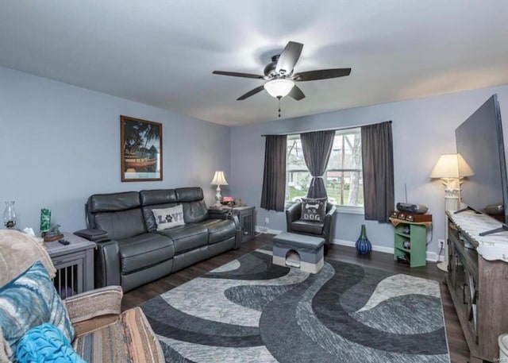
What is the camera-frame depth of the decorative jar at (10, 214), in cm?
232.2
